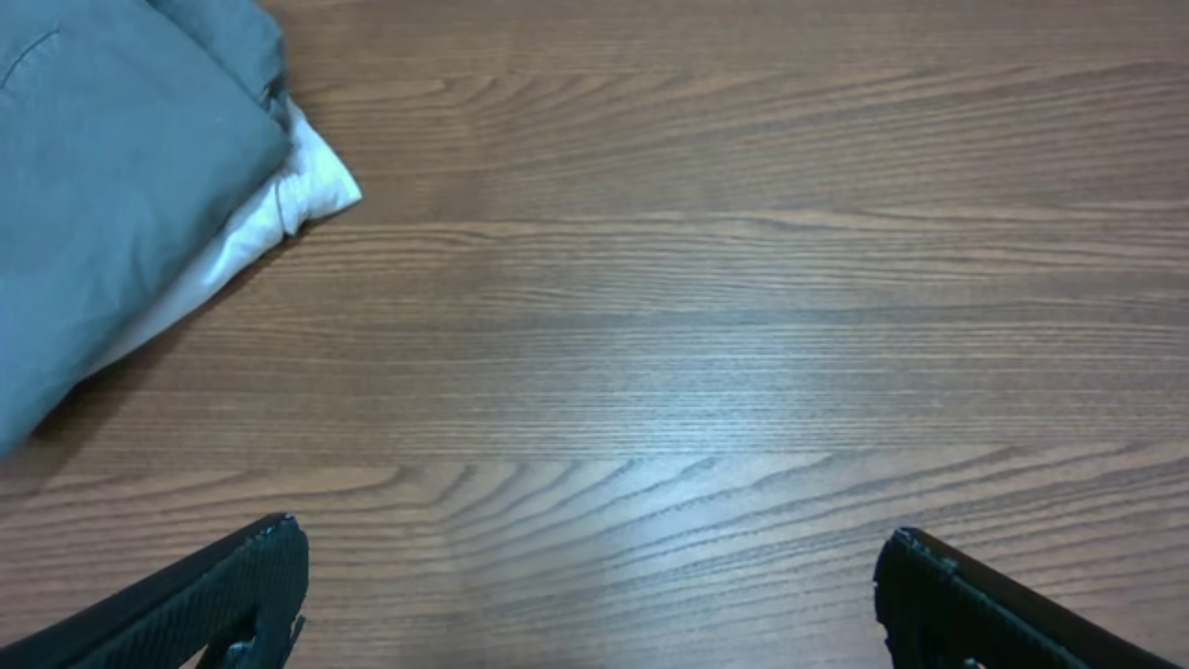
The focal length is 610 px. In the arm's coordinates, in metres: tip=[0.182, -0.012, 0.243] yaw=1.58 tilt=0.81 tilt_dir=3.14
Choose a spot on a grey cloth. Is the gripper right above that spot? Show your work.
Grey cloth: pixel (142, 118)
Where the gripper would land: (587, 556)
Offset right in the image ≈ -0.250 m
Offset up in the image ≈ 0.223 m
Image right, in the arm's axes = (cos(yaw), sin(yaw)) = (cos(1.58), sin(1.58)) = (-0.009, 1.000)
Image up, in the arm's axes = (-sin(yaw), cos(yaw)) = (-1.000, -0.009)
Move = offset right · image right + offset up · image up = -0.250 · (-0.009, 1.000) + 0.223 · (-1.000, -0.009) = (-0.221, -0.252) m
Goal = tip + move = (0.182, -0.012) + (-0.221, -0.252) = (-0.039, -0.264) m
Length of the move = √((-0.221)² + (-0.252)²) = 0.335 m
Lined up (within 0.02 m)? 0.335 ≥ 0.02, so no
